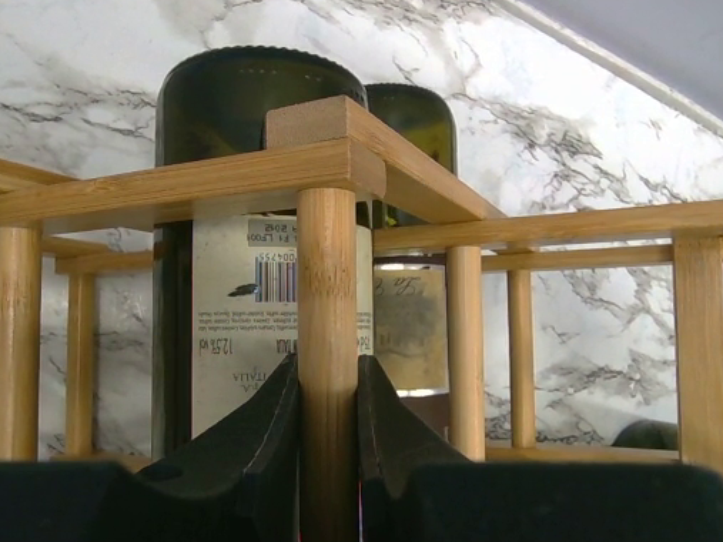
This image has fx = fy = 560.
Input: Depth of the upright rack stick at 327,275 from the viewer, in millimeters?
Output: around 123 mm
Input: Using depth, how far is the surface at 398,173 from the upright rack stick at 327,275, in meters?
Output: around 0.042 m
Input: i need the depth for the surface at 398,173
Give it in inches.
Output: around 5.9 in
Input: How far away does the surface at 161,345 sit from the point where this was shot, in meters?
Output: around 0.179 m
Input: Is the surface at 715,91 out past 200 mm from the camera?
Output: yep
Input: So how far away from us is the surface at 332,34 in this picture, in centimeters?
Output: around 38.0 cm
